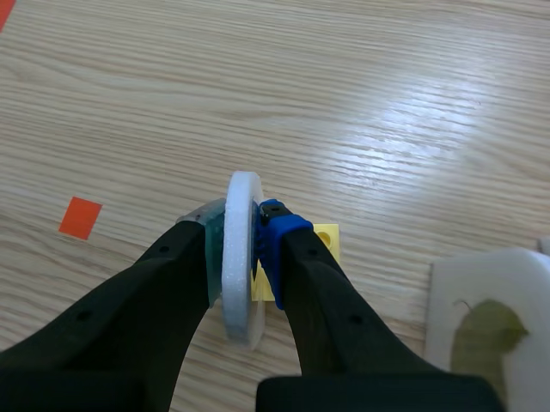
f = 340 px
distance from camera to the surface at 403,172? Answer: Its depth is about 0.165m.
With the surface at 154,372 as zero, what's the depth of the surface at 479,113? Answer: By about 0.094m.
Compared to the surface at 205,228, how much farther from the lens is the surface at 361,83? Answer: Roughly 0.077m farther from the camera.
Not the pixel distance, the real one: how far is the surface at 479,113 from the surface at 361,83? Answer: My estimate is 0.061m.
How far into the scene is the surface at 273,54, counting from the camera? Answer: Roughly 0.188m from the viewpoint.
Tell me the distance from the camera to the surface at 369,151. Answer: About 0.170m from the camera.
